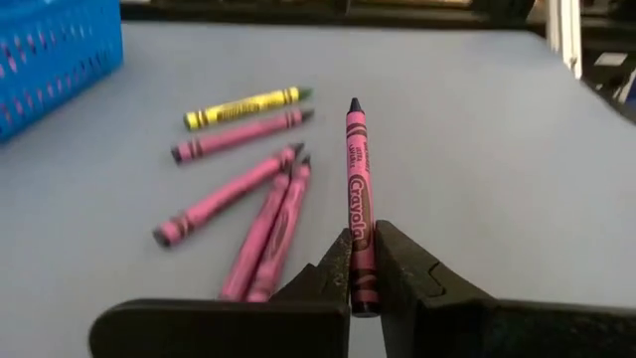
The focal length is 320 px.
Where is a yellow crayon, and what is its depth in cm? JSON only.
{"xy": [220, 113], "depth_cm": 19.6}
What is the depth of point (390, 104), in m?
0.24
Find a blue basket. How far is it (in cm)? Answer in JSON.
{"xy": [61, 34], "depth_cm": 17.9}
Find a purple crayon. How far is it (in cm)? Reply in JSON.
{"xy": [175, 229], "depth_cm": 13.3}
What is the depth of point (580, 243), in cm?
15.9
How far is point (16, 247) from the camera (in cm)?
12.7
